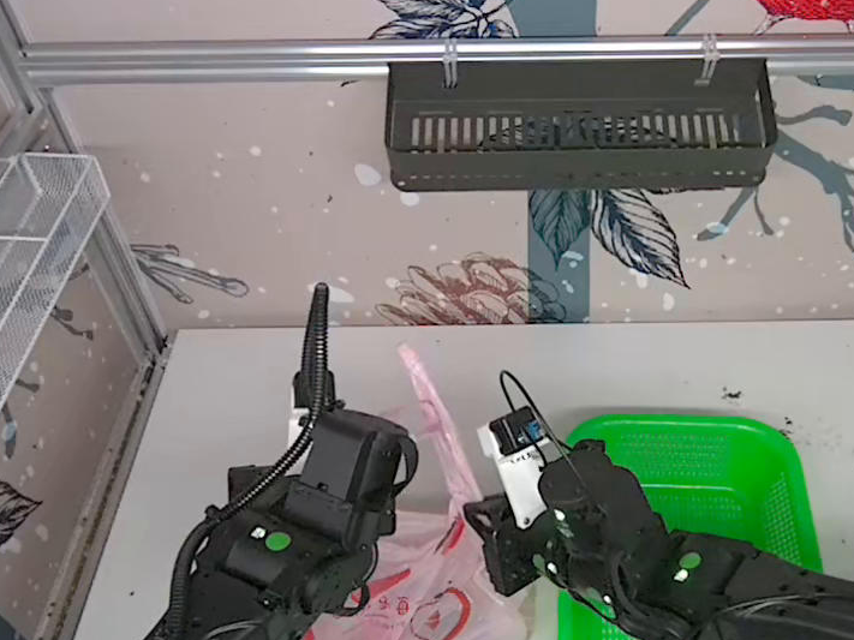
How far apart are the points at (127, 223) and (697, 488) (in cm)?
81.4
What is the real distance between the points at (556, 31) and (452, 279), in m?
0.380
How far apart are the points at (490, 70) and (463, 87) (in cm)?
4.4
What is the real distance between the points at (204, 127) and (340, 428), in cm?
62.8
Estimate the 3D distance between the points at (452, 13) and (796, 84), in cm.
40.7
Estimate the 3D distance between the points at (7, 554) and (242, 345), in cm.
42.9
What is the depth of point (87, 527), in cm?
110.8
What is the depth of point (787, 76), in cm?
101.9
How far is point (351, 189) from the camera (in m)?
1.119
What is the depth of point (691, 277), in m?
1.245
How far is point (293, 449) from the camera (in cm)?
61.3
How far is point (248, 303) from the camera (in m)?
1.256
